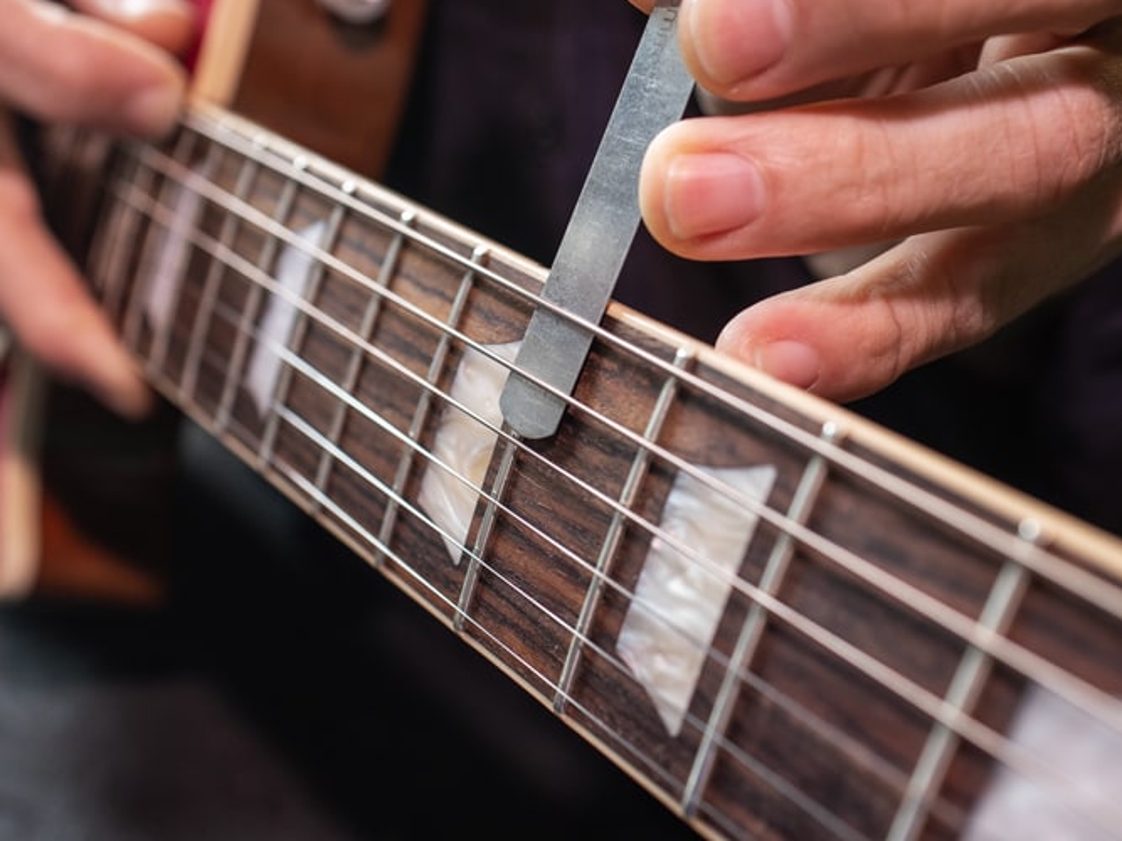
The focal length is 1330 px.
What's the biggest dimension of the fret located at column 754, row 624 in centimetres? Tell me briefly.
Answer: Maybe 4.9 cm.
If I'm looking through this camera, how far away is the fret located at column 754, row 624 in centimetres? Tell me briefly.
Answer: Somewhere near 15.7 cm.
